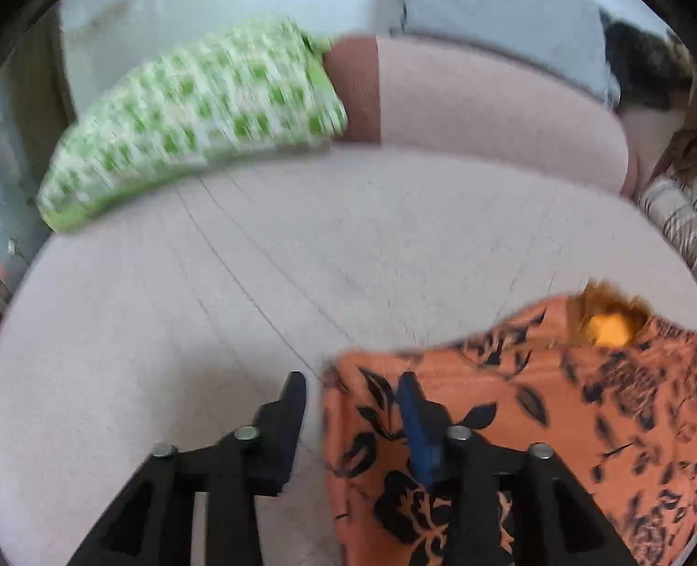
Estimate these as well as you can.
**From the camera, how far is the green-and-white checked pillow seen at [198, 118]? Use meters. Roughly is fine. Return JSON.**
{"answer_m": 0.28}

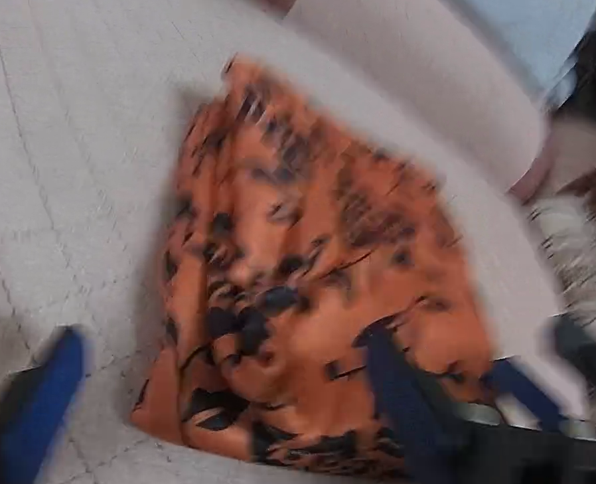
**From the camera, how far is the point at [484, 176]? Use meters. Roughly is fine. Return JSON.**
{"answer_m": 0.74}

